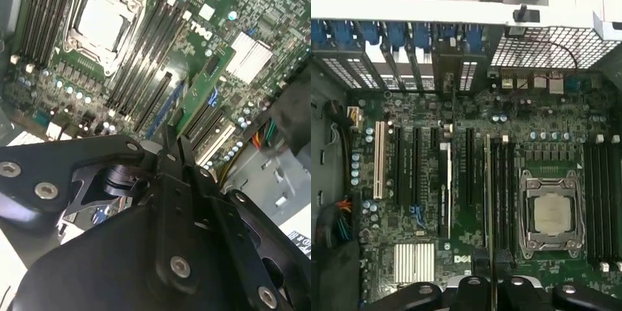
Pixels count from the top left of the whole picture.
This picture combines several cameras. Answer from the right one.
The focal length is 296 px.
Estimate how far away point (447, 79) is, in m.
0.296
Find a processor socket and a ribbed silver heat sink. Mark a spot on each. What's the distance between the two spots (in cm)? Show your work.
Processor socket: at (551, 214), depth ≈ 34.0 cm
Ribbed silver heat sink: at (415, 261), depth ≈ 32.0 cm
Offset in the image plane ≈ 16.2 cm
Depth offset = 34.0 − 32.0 = 2.0 cm
Straight-line distance = √(offset in the image plane² + depth offset²) = √(16.2² + 2.0²) = 16.3 cm
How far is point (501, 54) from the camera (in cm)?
29.3
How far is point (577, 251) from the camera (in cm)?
34.5
